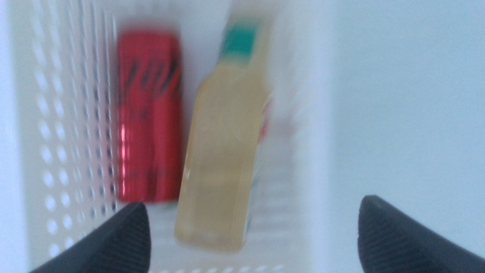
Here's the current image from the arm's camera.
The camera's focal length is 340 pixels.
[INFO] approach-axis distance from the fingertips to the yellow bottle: 109 millimetres
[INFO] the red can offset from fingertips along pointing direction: 142 millimetres
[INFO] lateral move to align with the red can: 73 millimetres to the left
